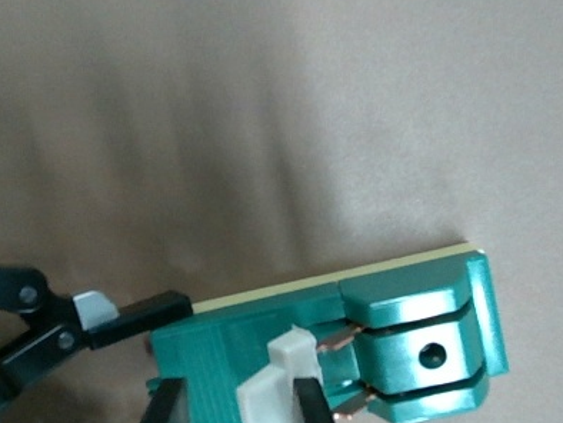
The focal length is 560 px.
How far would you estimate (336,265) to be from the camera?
0.21m

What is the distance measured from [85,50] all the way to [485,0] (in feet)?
0.49

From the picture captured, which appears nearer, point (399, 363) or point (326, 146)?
point (399, 363)

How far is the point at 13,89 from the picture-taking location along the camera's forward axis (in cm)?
20.9

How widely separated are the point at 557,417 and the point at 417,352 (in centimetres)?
9.2

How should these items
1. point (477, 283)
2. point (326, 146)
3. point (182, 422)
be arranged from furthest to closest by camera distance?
point (326, 146), point (477, 283), point (182, 422)

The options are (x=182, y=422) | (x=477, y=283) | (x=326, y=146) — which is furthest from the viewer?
(x=326, y=146)

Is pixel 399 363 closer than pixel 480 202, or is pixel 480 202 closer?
pixel 399 363

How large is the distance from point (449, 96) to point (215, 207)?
0.10 meters

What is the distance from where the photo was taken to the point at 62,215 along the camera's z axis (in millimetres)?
213

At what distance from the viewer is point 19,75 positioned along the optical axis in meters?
0.21

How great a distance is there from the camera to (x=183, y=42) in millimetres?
206

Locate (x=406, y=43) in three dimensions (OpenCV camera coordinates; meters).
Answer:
(0.046, -0.062, 0.205)

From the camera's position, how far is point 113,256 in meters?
0.21

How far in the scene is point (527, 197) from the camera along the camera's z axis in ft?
0.69

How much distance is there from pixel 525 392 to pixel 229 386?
0.388 ft

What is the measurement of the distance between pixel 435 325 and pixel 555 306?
0.07 meters

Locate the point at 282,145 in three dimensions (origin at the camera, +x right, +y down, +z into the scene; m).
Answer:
(0.000, -0.025, 0.209)

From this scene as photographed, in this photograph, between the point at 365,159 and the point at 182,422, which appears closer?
the point at 182,422

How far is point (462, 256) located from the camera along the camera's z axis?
0.19 metres

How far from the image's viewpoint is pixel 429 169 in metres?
0.21

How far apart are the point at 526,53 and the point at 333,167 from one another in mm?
82

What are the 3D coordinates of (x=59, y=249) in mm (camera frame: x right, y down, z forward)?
(-87, 15, 215)
